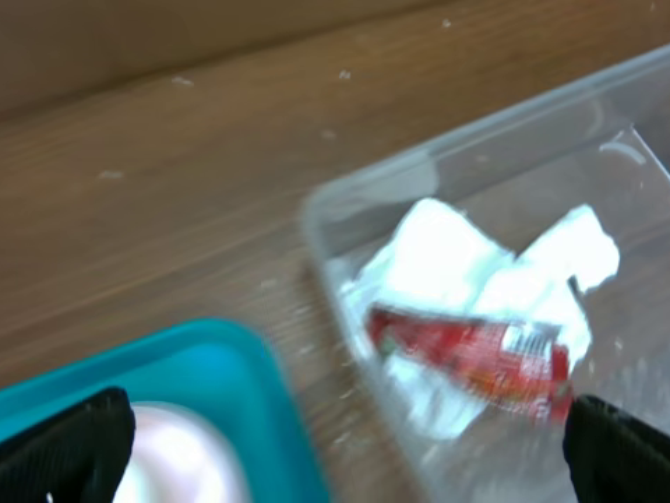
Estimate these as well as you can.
Robot, how far forward along the gripper's pointing direction is the red wrapper at (469, 355) from your fingertips? Answer in metres.
=> 0.152
Sideways adjustment for the red wrapper at (469, 355)? Answer in metres. Count left as positive.
=> -0.073
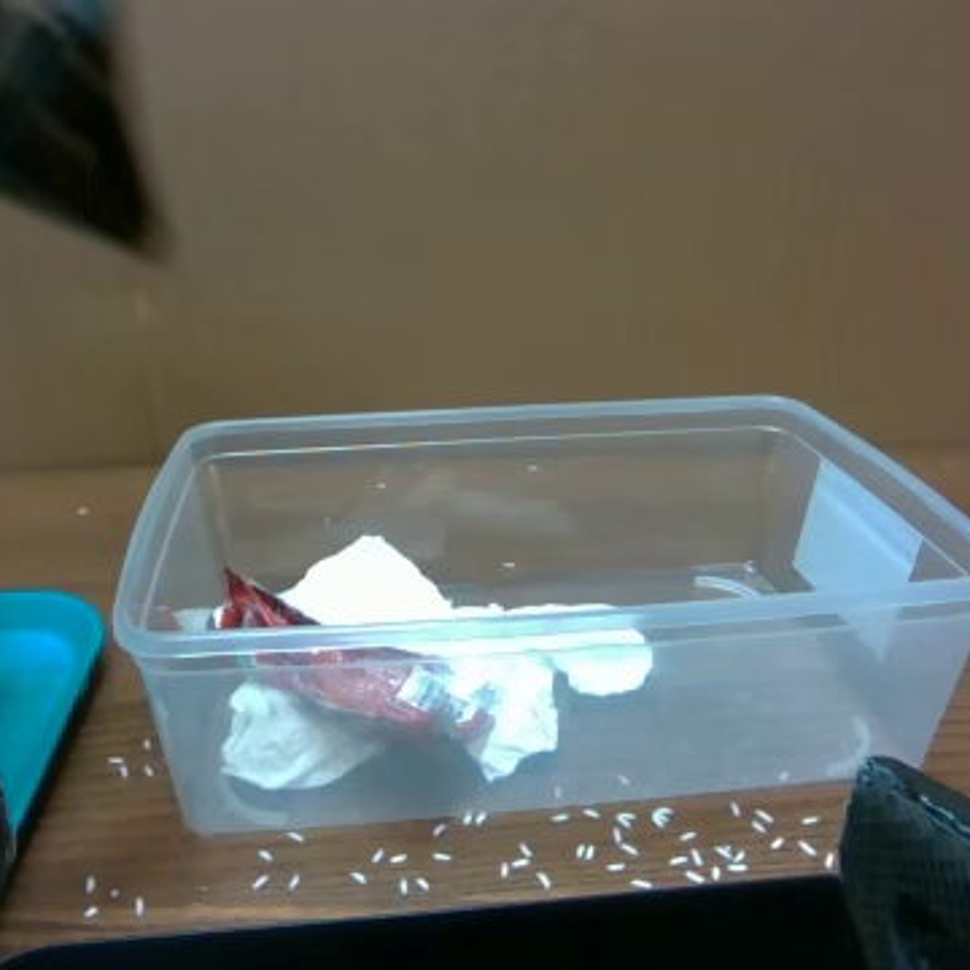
Robot, how far forward along the gripper's pointing direction is the red wrapper at (346, 672) from your fingertips? Answer in metres.
=> 0.165
Sideways adjustment for the red wrapper at (346, 672)? Answer in metres. Count left as positive.
=> 0.026
